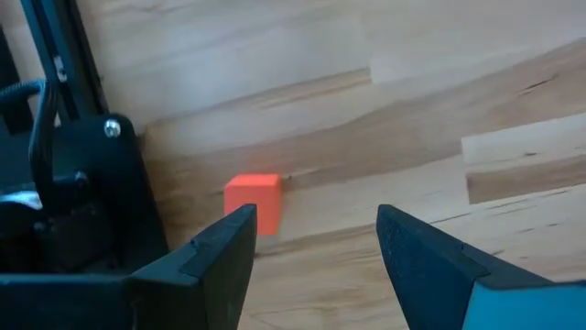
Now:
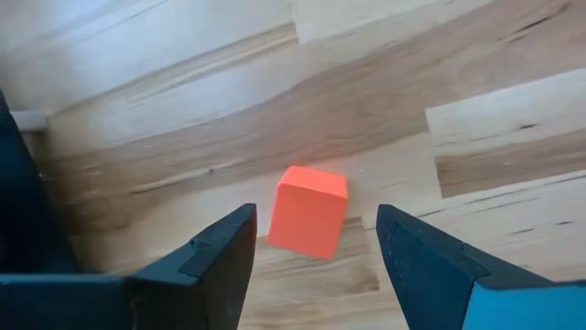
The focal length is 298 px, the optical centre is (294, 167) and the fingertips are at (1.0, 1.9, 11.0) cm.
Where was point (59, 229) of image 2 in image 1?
[157, 221]
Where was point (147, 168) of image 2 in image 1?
[232, 172]
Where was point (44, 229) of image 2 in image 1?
[146, 221]
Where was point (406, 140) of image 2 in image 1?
[446, 160]
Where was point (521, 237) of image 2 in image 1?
[524, 235]
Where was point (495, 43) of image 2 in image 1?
[512, 95]
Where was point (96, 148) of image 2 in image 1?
[186, 154]
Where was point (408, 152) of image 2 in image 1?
[447, 169]
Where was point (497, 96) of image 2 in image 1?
[512, 131]
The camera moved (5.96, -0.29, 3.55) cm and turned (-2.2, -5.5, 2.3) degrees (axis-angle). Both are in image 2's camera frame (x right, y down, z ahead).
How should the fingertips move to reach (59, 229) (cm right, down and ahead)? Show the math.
In image 1: (157, 221)
Lens distortion: small
Corrected for the turn = (157, 221) rotated by (2.2, 5.5, -2.3) degrees = (193, 212)
Disparity in x = 193 - 59 = 134 px
Pixels from centre = 193 - 294 = -101 px
Depth = (focal length · move right - pixels from centre · move ahead) / disparity = (298 · 5.96 - (-101) · 3.55) / 134 = (1776.08 - (-358.55)) / 134 = 2134.63 / 134 = 15.9 cm
Right of the camera ≈ -12.8 cm
Down from the camera ≈ 3.4 cm
Offset = (right, down, depth) - fingertips = (-12.8, 3.4, 15.9) - (1.0, 1.9, 11.0) = (-13.8, 1.5, 4.9) cm
Between the fingers? no
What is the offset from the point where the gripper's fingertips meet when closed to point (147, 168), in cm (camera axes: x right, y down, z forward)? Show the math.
In image 1: (232, 172)
Lens distortion: small
Corrected for the turn = (232, 172) rotated by (2.2, 5.5, -2.3) degrees = (261, 162)
Disparity in x = 261 - 147 = 114 px
Pixels from centre = 261 - 294 = -33 px
Depth = (focal length · move right - pixels from centre · move ahead) / disparity = (298 · 5.96 - (-33) · 3.55) / 114 = (1776.08 - (-117.15)) / 114 = 1893.23 / 114 = 16.6 cm
Right of the camera = (x - centre x) · depth / focal length = (147 - 294) · 16.6 / 298 = -8.2 cm
Down from the camera = (y - centre y) · depth / focal length = (168 - 167) · 16.6 / 298 = 0.1 cm
Offset = (right, down, depth) - fingertips = (-8.2, 0.1, 16.6) - (1.0, 1.9, 11.0) = (-9.2, -1.8, 5.6) cm
Between the fingers? no
